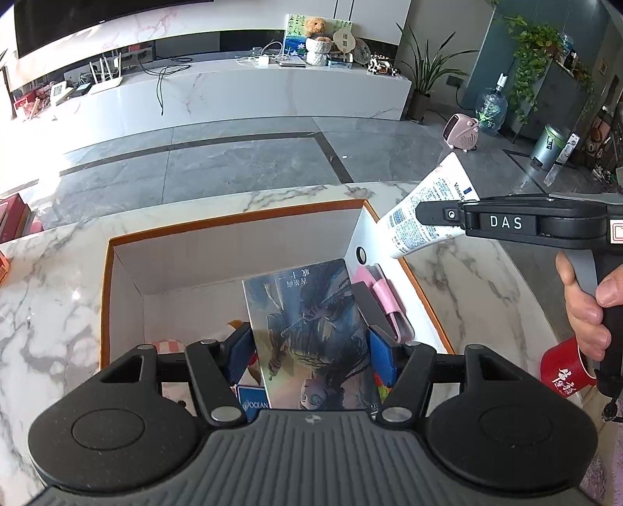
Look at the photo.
Give me the range from the camera to the point at (427,148). (in metres) 1.58 m
Give me the depth of the point at (224,136). (in metres) 1.34 m
How far back from the lens is the point at (539,373)? (in metres) 0.35 m
Does the point at (212,32) appear deeper in the image than the point at (405,118)? no
As seen in the photo, which lies farther from the camera: the point at (348,32) or the point at (263,297)? the point at (348,32)
